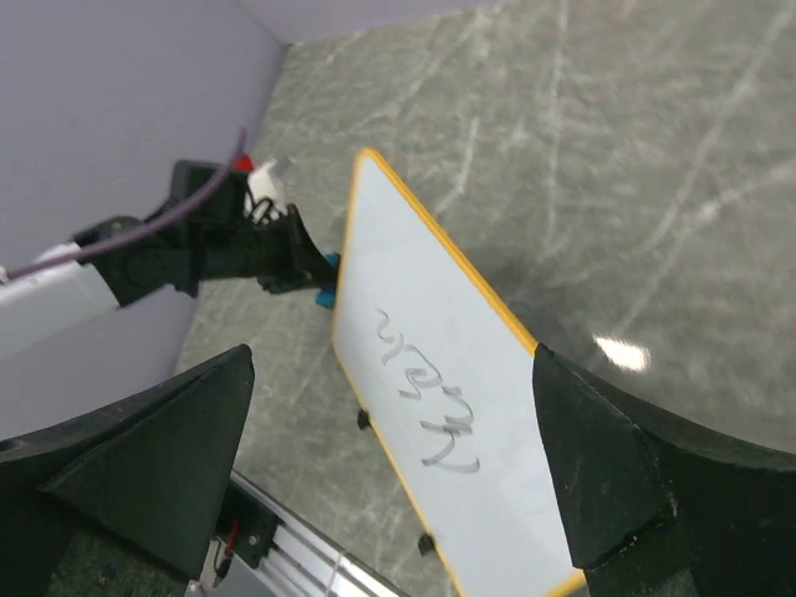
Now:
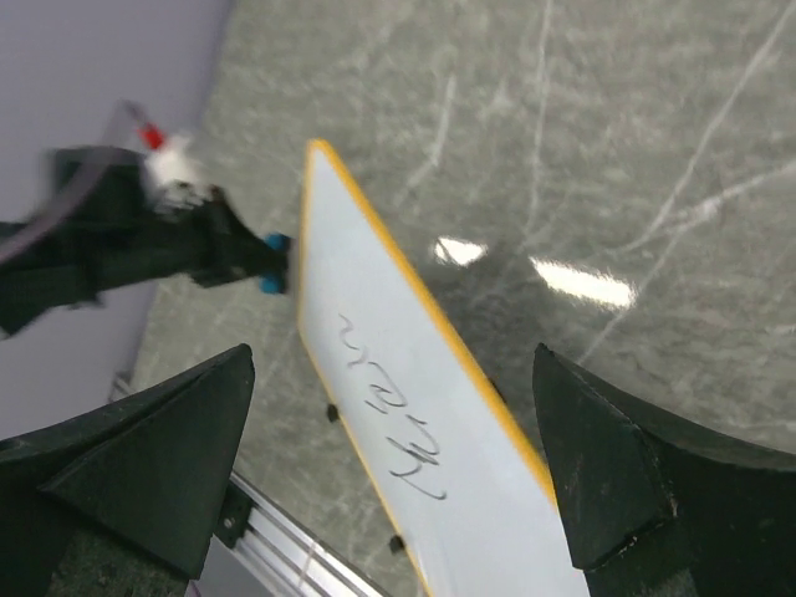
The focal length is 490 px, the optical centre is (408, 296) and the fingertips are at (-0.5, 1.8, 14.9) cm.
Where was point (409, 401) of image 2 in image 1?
[444, 375]
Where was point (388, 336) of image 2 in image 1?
[426, 316]
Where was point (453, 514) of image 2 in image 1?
[487, 486]
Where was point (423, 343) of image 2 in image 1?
[461, 312]
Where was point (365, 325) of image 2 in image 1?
[402, 314]
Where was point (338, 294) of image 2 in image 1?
[377, 291]
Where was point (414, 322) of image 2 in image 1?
[453, 294]
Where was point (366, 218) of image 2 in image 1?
[410, 211]
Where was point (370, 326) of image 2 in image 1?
[407, 313]
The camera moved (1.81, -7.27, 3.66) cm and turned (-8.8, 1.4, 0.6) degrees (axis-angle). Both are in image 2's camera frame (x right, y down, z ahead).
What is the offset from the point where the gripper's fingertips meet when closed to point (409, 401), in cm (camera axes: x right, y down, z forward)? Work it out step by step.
In image 1: (444, 375)
Lens distortion: small
Without the rotation = (444, 375) rotated by (8.8, -1.4, -0.6) degrees = (432, 299)
Shift in y = 299 - 401 = -102 px
Pixels from centre = 299 - 296 = 3 px
Depth = (focal length * move down - pixels from centre * move ahead) / shift = (490 * (-7.27) - 3 * 3.66) / (-102) = (-3562.3 - 10.98) / (-102) = -3573.28 / (-102) = 35.0 cm
Right of the camera = (x - centre x) * depth / focal length = (409 - 408) * 35.0 / 490 = 0.1 cm
Down from the camera = (y - centre y) * depth / focal length = (401 - 296) * 35.0 / 490 = 7.5 cm
Offset = (right, down, depth) - fingertips = (0.1, 7.5, 35.0) - (-0.5, 1.8, 14.9) = (0.6, 5.7, 20.1) cm
Between the fingers? no
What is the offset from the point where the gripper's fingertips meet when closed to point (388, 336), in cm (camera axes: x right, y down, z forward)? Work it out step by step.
In image 1: (426, 316)
Lens distortion: small
Without the rotation = (426, 316) rotated by (8.8, -1.4, -0.6) degrees = (414, 240)
Shift in y = 240 - 336 = -96 px
Pixels from centre = 240 - 296 = -56 px
Depth = (focal length * move down - pixels from centre * move ahead) / shift = (490 * (-7.27) - (-56) * 3.66) / (-96) = (-3562.3 - (-204.96)) / (-96) = -3357.34 / (-96) = 35.0 cm
Right of the camera = (x - centre x) * depth / focal length = (388 - 408) * 35.0 / 490 = -1.4 cm
Down from the camera = (y - centre y) * depth / focal length = (336 - 296) * 35.0 / 490 = 2.9 cm
Offset = (right, down, depth) - fingertips = (-1.4, 2.9, 35.0) - (-0.5, 1.8, 14.9) = (-0.9, 1.1, 20.1) cm
Between the fingers? no
